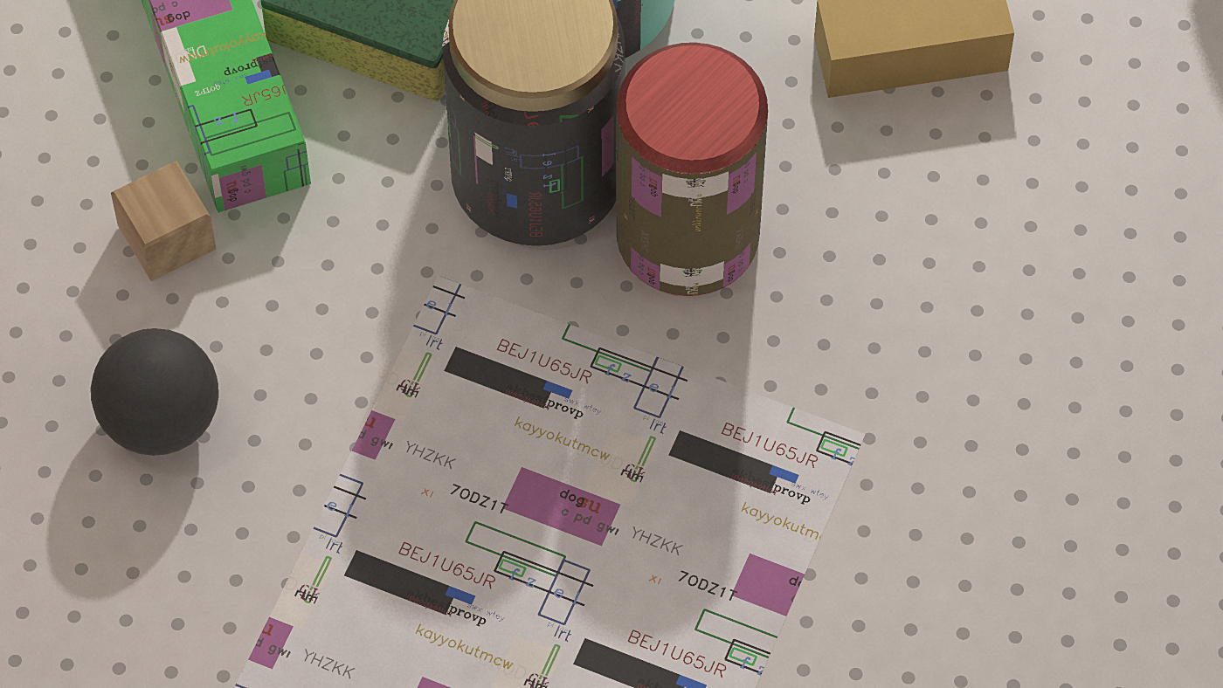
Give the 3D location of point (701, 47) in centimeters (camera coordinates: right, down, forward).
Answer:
(4.0, -13.0, 182.3)

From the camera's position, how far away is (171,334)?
1.840 meters

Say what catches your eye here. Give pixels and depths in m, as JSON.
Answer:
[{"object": "can", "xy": [690, 168], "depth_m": 1.798}, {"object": "cube", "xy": [163, 220], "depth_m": 1.884}]

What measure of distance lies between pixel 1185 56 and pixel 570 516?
0.376 meters

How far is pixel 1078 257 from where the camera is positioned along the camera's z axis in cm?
191.4

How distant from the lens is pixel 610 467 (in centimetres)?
186.4

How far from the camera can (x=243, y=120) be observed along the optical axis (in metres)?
1.901

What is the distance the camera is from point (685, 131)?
5.916 feet

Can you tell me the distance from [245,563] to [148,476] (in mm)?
62

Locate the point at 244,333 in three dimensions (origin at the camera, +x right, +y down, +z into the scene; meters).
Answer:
(-0.167, -0.005, 1.895)

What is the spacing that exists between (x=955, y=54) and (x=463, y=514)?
1.051ft

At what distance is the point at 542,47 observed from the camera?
1807mm

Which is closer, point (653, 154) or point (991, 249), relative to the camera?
point (653, 154)

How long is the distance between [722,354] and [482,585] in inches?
6.19

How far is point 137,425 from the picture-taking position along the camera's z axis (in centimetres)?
182.6

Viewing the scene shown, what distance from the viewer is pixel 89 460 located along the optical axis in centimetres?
186.6
